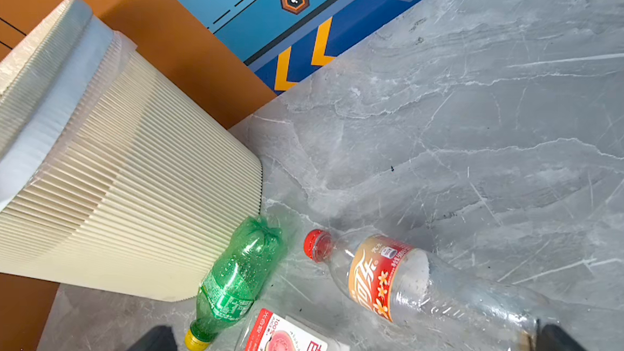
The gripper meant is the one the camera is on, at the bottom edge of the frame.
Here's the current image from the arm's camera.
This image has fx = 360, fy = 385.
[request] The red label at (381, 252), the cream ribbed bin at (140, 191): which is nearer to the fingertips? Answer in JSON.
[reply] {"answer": "red label"}
